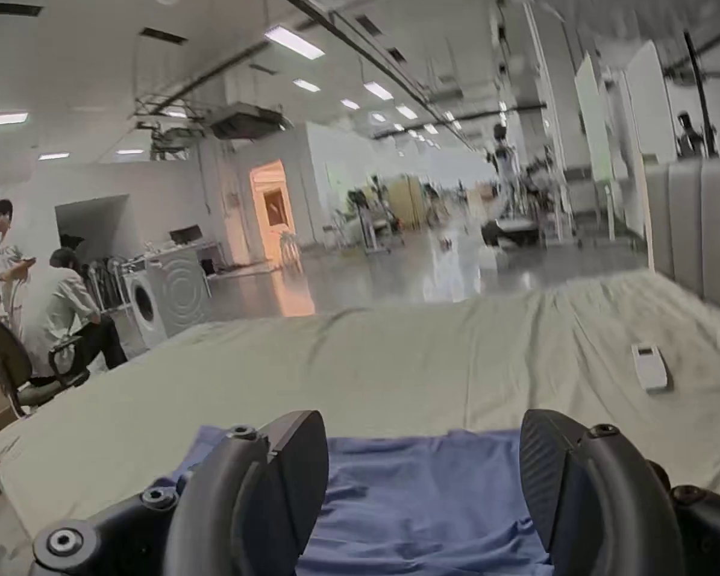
From the camera's point of view, which is nearer: the surface at 351,247 or the surface at 246,212? The surface at 351,247
Which of the surface at 128,223 and the surface at 499,38 is at the greater distance from the camera? The surface at 128,223
I'd like the distance from the camera to the surface at 627,197. (in m) 3.02 metres
Please tell me the depth of the surface at 616,364 as seen from the camera. (in m) 0.49 metres
What is the distance between the camera and the surface at 472,267 (m)? 3.49 metres
Q: distance between the surface at 246,212 and the surface at 616,364 (m)? 8.66 metres
